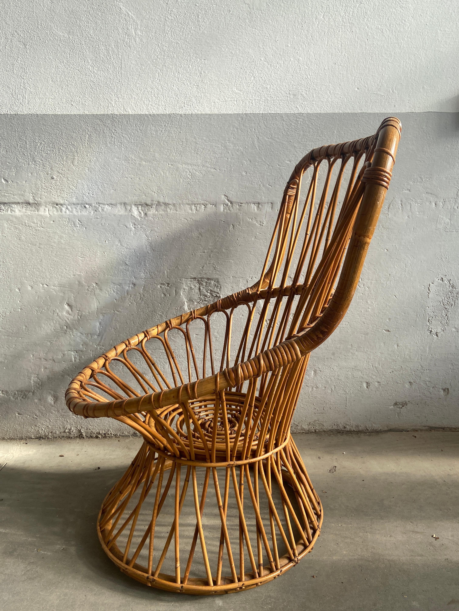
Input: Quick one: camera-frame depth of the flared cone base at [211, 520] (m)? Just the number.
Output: 1.346
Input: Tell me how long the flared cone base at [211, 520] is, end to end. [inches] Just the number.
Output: 18.5
